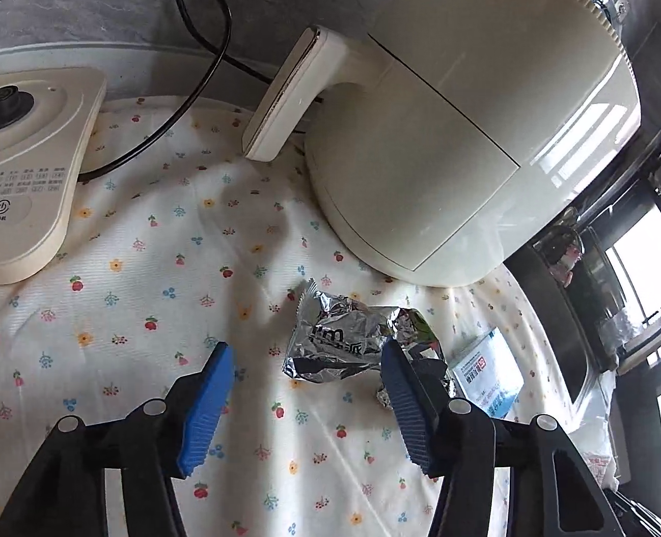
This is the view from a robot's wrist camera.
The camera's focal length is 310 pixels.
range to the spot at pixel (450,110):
6 in
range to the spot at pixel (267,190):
9 in
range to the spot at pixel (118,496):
3 in
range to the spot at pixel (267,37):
10 in
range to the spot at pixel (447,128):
6 in
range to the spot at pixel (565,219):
20 in
